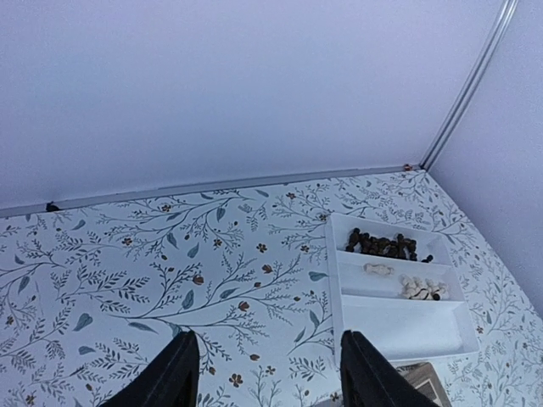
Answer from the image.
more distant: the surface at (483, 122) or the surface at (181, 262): surface at (483, 122)
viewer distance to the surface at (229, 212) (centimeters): 50
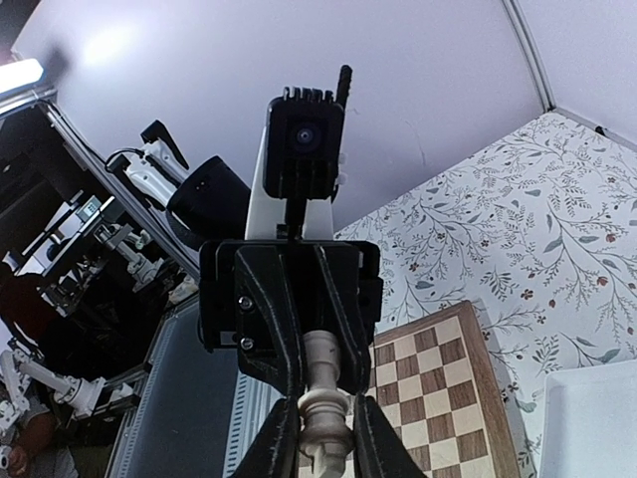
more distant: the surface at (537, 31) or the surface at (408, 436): surface at (537, 31)
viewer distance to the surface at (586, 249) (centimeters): 36
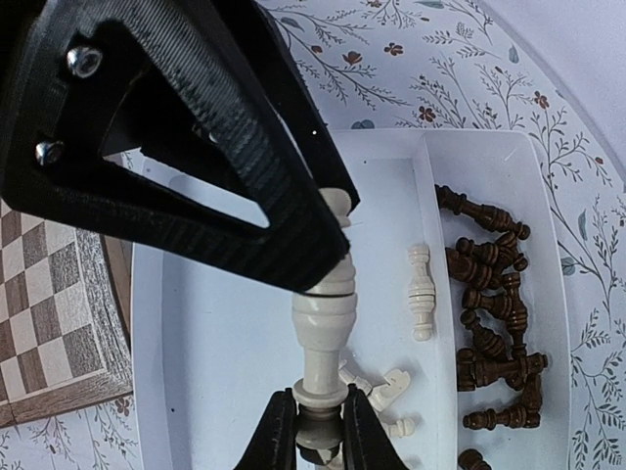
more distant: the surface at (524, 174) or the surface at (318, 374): surface at (524, 174)
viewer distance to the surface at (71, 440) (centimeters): 18
